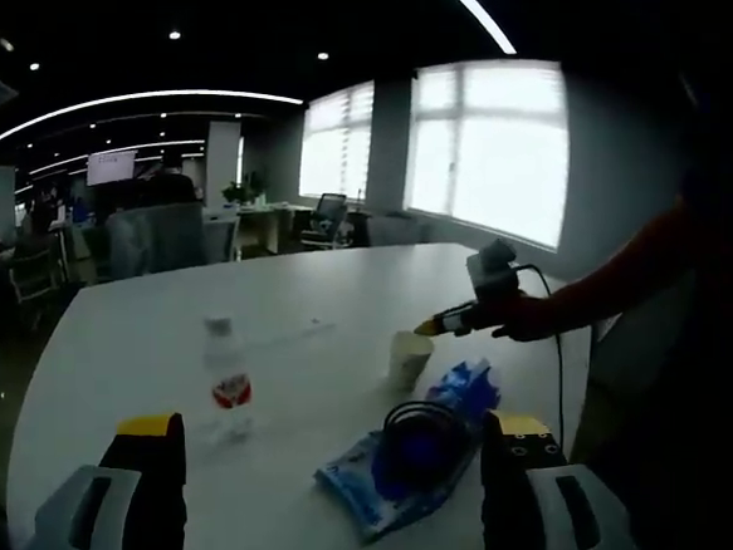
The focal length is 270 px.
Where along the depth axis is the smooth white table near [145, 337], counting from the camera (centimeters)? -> That's 44.3cm.
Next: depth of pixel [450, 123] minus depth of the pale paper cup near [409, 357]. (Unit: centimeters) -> Around 198.9cm deeper.
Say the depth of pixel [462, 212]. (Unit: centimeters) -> Somewhere near 255.8cm.
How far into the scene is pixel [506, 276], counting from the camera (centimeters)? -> That's 32.8cm.
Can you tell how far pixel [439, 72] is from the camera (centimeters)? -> I'd say 223.2cm.
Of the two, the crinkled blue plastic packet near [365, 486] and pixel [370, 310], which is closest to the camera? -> Closer: the crinkled blue plastic packet near [365, 486]
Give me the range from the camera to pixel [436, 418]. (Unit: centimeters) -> It's about 33.2cm away.
